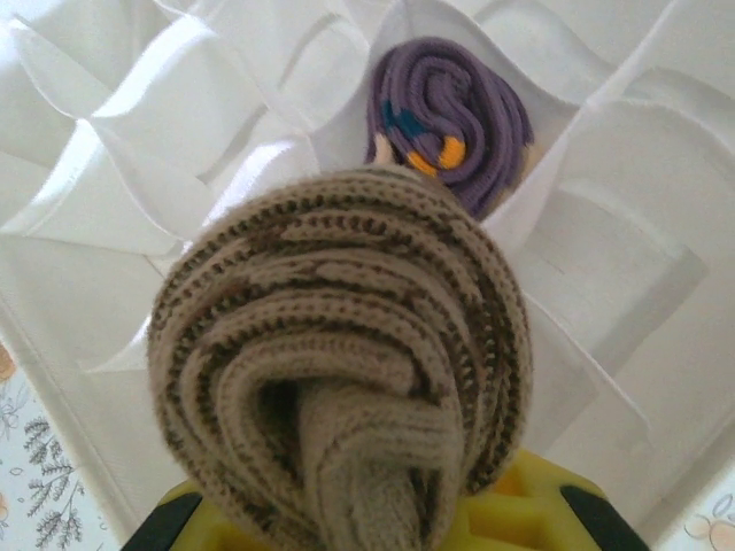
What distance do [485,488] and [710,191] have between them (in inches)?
8.21

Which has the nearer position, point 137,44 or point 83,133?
point 83,133

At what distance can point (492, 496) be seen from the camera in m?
0.06

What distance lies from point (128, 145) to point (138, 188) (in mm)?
18

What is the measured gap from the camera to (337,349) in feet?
0.17

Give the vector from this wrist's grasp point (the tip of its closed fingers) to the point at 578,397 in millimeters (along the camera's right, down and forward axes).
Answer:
(93, 22, 111)

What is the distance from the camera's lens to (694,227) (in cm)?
20.1

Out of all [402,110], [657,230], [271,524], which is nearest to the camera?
[271,524]

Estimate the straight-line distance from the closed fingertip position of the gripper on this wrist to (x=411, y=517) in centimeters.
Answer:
3.9

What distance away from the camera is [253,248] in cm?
5.7

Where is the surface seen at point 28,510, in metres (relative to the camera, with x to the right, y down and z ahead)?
(-0.214, 0.146, 0.276)

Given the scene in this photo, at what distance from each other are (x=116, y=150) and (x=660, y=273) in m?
0.24

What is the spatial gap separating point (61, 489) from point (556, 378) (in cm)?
29.6

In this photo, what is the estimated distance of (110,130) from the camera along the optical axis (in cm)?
18.4

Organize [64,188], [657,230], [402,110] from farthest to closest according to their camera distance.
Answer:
[657,230]
[64,188]
[402,110]

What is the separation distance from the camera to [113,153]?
0.18 meters

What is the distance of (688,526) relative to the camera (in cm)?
18.7

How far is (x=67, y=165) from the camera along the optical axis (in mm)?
184

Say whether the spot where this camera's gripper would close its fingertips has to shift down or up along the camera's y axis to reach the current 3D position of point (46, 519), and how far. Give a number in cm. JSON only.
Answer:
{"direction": "down", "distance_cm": 11.5}

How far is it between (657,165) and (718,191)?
28mm

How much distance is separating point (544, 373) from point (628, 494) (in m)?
0.06

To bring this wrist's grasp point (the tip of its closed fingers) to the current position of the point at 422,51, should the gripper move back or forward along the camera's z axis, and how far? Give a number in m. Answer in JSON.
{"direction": "forward", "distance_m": 0.051}

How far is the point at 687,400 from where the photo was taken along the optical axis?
194mm

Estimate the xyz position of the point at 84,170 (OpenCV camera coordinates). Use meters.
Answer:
(-0.118, -0.043, 0.182)

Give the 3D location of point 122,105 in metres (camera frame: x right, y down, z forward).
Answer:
(-0.103, -0.071, 0.183)

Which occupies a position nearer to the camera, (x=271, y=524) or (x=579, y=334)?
(x=271, y=524)

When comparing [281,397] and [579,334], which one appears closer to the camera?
[281,397]
